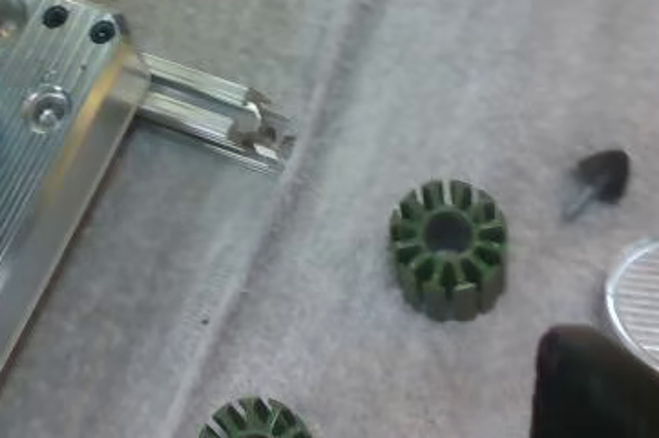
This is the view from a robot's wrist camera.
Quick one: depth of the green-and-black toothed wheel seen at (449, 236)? I'd say 38.7 cm.
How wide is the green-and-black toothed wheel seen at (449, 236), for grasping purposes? 3.8 cm wide.
